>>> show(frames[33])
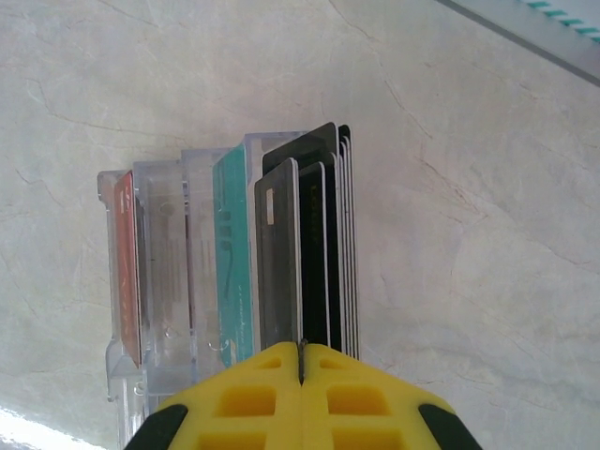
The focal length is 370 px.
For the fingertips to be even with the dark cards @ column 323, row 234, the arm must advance 2.3 centimeters.
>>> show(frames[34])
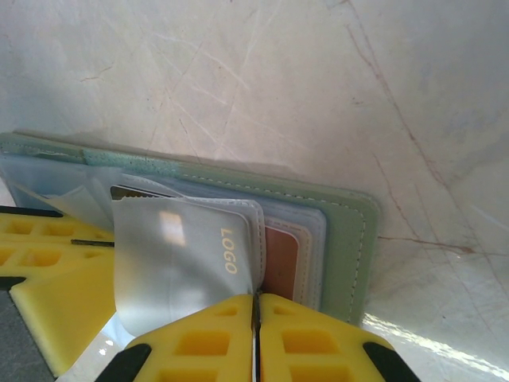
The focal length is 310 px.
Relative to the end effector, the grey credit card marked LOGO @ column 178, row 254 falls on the left.
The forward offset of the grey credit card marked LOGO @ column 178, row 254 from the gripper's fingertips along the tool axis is 1.1 centimeters.
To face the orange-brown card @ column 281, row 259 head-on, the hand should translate 0.7 centimeters right and 1.7 centimeters up.
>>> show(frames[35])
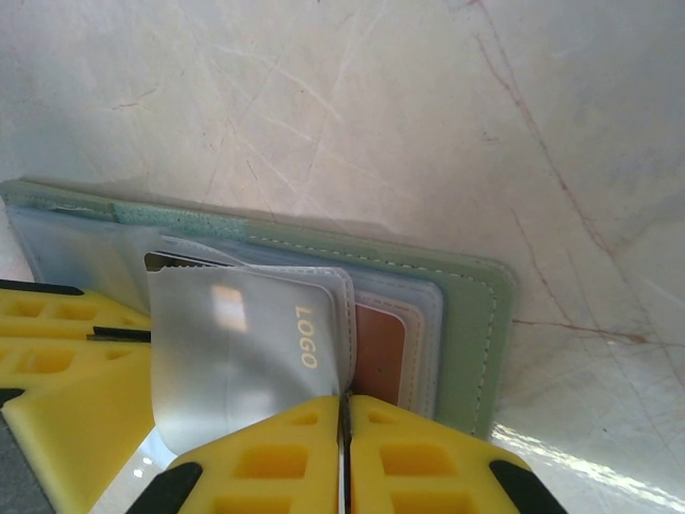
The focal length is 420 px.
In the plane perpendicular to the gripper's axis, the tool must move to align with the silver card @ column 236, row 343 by 2.5 centimeters left and 1.1 centimeters up.
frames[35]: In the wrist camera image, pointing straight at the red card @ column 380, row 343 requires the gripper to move up.
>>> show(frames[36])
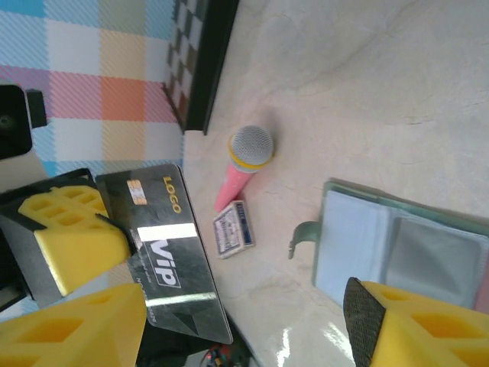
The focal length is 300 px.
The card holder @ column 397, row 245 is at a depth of 20.5 centimeters.
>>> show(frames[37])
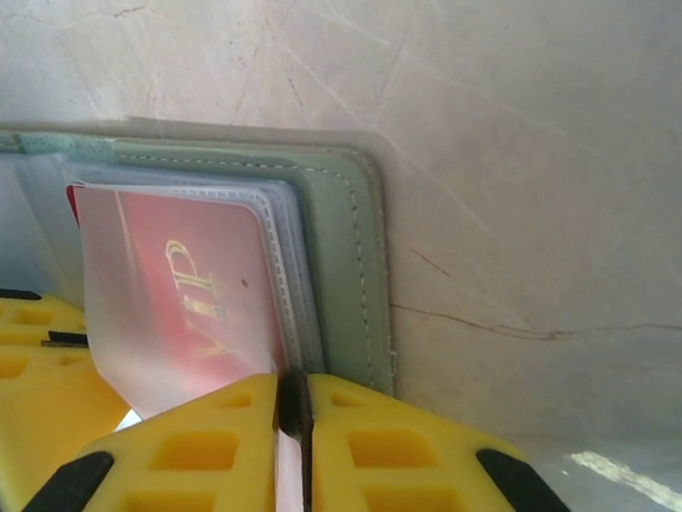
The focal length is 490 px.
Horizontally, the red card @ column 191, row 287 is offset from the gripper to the left.
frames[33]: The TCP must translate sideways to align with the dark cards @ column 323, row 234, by 0.6 centimeters right.
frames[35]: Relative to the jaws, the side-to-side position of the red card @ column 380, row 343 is 0.7 centimeters right.
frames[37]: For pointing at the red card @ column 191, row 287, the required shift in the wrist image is up.
